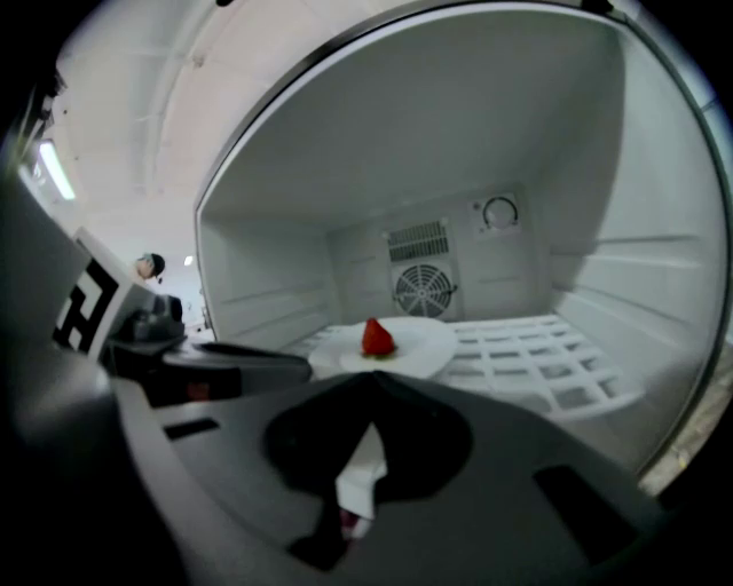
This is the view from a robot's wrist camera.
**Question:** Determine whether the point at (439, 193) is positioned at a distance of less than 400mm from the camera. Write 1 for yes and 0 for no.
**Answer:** 1

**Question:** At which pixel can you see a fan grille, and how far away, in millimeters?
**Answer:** (424, 288), 238mm

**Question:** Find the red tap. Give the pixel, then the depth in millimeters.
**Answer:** No red tap in view

